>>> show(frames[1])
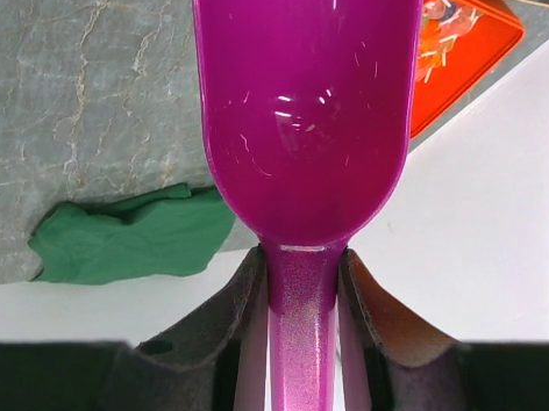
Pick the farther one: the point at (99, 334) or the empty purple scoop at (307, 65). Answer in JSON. {"answer": "point at (99, 334)"}
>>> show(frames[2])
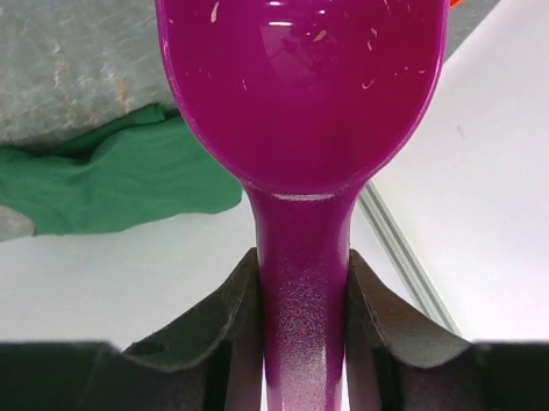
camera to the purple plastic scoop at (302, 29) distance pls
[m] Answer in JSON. {"answer_m": 0.091}
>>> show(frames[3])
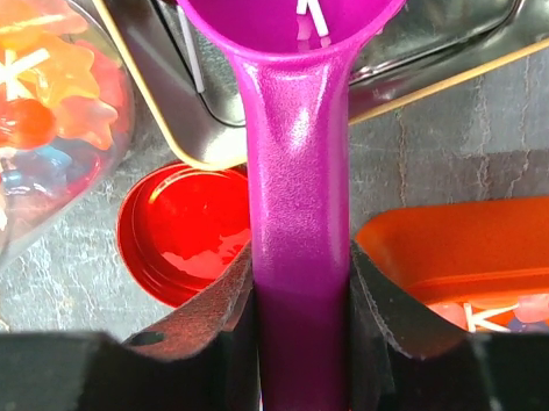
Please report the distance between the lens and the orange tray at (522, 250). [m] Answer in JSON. {"answer_m": 0.146}
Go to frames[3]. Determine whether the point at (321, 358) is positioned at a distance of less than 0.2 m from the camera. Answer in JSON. {"answer": true}
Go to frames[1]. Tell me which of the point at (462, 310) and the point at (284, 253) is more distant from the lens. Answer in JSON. {"answer": "point at (462, 310)"}
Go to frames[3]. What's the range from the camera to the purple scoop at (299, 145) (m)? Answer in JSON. {"answer_m": 0.100}
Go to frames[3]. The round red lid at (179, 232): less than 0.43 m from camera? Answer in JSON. {"answer": true}
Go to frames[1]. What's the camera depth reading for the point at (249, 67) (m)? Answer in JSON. {"answer_m": 0.119}
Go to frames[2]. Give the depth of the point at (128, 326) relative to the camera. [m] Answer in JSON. {"answer_m": 0.556}
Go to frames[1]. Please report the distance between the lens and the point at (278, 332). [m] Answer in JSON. {"answer_m": 0.146}
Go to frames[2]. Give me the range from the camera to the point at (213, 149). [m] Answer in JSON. {"answer_m": 0.099}
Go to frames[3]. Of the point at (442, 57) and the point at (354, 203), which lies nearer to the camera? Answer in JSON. {"answer": "point at (442, 57)"}
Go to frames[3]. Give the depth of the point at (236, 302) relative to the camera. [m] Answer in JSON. {"answer_m": 0.097}
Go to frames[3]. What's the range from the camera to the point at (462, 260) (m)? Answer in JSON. {"answer_m": 0.147}
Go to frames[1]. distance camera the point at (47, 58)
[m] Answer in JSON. {"answer_m": 0.309}
